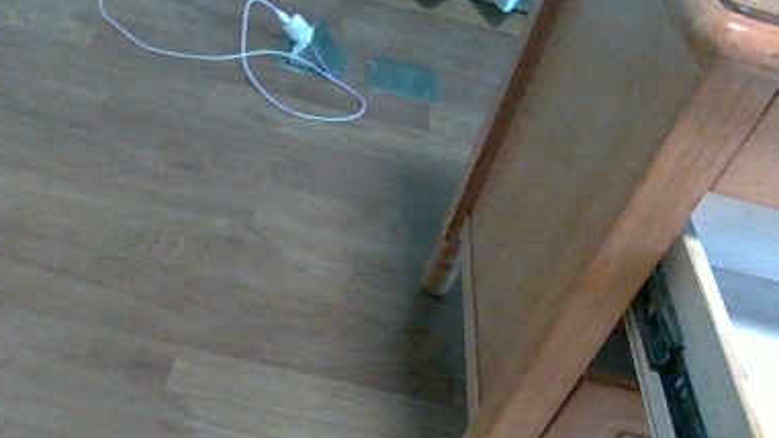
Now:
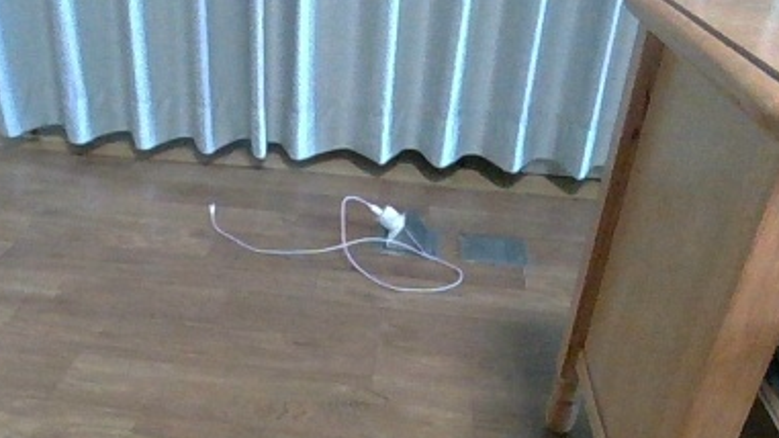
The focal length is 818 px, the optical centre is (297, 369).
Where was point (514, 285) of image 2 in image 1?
[417, 124]
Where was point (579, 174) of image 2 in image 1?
[506, 6]
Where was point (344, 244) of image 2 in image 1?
[243, 54]
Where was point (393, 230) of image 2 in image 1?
[299, 43]
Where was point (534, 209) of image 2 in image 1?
[453, 38]
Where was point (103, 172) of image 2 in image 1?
out of view
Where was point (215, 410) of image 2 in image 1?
[80, 232]
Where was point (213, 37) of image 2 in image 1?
out of view
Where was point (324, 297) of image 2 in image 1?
[213, 113]
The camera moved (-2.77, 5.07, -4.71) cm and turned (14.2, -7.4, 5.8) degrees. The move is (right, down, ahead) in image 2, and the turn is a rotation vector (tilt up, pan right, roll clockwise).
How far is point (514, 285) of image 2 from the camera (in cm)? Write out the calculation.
In image 1: (417, 124)
Lens distortion: small
Without the rotation = (417, 124) rotated by (-14.2, 7.4, -5.8) degrees = (505, 314)
Disparity in y = 314 - 285 = 29 px
Pixels from centre = 314 - 369 = -55 px
Depth = (focal length * move down - pixels from centre * move ahead) / disparity = (818 * 5.07 - (-55) * (-4.71)) / 29 = (4147.26 - 259.05) / 29 = 3888.21 / 29 = 134.1 cm
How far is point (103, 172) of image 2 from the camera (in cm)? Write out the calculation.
In image 1: out of view, so can't triangulate
Estimated depth ≈ 166.4 cm
